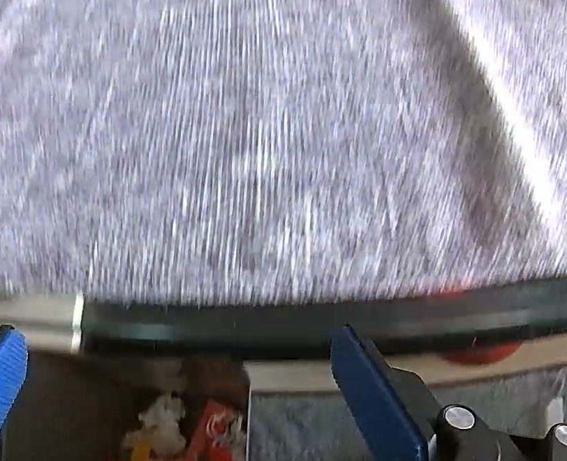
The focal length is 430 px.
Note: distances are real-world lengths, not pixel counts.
1. Any idea how far the point at [228, 37] is from the point at [430, 13]? Round it. Answer in a sentence.
Taking depth into account, the point at [228, 37] and the point at [430, 13] are 0.12 meters apart.
2. which is nearer, the point at [377, 110] or the point at [228, 37]
Answer in a sentence.
Between the point at [228, 37] and the point at [377, 110], the nearer to the camera turns out to be the point at [377, 110].
3. Which one's nearer, the point at [283, 183] or the point at [497, 335]? Answer in a sentence.
Of the two, the point at [283, 183] and the point at [497, 335], the one nearest the camera is the point at [497, 335].
4. Identify the one closer to the camera: the point at [430, 13] or the point at [535, 167]. Answer in a sentence.
Measured from the camera, the closer of the point at [430, 13] and the point at [535, 167] is the point at [535, 167].
5. Guess how far the point at [68, 309] is from the lens. Round it. Answer in a sentence.
The camera sees the point at [68, 309] at a depth of 0.15 meters.
